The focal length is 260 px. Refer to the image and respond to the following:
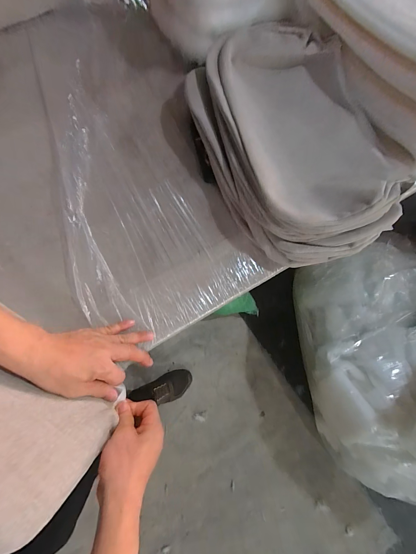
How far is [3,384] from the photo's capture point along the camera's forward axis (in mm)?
317

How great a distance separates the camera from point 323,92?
1.612ft

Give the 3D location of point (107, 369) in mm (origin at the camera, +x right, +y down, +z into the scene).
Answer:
(-143, 131, 365)

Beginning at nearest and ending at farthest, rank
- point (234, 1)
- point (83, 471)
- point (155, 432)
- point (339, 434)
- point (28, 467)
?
point (28, 467)
point (83, 471)
point (155, 432)
point (234, 1)
point (339, 434)

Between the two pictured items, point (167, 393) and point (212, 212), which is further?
point (167, 393)

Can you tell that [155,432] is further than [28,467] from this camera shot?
Yes

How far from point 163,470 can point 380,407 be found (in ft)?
2.743

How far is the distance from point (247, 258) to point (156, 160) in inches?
11.69

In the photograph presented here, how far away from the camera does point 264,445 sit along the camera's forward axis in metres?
1.045

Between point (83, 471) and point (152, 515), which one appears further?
point (152, 515)

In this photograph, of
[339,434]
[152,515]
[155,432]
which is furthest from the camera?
[152,515]

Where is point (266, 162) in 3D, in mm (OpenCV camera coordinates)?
(99, -195, 435)

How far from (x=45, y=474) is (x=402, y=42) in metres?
0.761

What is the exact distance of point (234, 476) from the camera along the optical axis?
101.0 cm

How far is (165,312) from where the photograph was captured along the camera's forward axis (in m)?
0.459

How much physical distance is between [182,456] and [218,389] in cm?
29.9

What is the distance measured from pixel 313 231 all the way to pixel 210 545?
4.119 feet

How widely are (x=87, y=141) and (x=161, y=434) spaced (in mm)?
576

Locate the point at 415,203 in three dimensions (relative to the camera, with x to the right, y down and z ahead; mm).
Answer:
(1082, -380, 1335)

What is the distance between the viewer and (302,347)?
0.996 metres

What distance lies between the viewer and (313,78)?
494 millimetres

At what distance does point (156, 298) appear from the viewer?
0.460 meters

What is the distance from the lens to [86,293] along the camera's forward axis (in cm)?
45.0
